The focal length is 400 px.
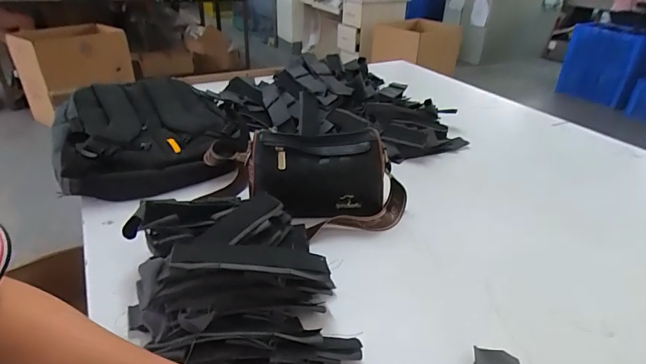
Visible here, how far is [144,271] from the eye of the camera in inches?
17.68

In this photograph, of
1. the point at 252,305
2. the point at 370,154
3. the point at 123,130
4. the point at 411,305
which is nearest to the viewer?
the point at 252,305

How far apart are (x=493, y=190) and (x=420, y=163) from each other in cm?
18.8

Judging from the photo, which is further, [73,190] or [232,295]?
[73,190]

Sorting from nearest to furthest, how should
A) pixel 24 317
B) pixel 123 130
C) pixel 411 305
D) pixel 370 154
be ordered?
pixel 24 317
pixel 411 305
pixel 370 154
pixel 123 130

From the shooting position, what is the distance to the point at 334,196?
2.214ft

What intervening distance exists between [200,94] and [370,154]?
61.7 centimetres

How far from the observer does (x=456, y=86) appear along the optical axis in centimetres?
158.1

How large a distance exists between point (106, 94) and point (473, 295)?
982mm

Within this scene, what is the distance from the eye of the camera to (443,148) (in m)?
0.95

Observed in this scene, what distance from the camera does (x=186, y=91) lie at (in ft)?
3.55

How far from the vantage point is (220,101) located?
1115 millimetres

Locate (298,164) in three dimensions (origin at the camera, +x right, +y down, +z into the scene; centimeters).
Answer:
(-4.0, -2.9, 65.0)

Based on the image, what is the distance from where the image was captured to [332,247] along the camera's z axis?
0.63m

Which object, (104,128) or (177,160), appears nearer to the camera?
(177,160)

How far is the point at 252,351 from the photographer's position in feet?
1.38

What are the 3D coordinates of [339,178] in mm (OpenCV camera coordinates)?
(28, -6, 659)

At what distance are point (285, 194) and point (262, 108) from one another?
0.46 m

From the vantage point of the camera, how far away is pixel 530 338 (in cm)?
52.2

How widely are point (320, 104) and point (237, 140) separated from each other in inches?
11.45

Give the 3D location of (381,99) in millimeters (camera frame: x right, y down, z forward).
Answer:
(153, -214, 1050)

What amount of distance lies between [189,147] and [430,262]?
0.50 meters
